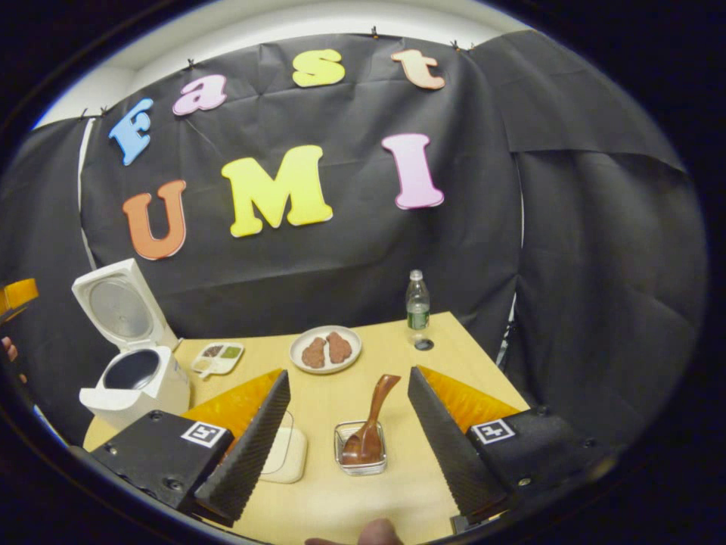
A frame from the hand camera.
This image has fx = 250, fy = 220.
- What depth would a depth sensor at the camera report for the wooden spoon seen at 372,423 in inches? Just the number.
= 11.7
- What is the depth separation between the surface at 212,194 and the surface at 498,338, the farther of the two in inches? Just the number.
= 12.4
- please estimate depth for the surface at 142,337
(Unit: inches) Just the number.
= 15.5
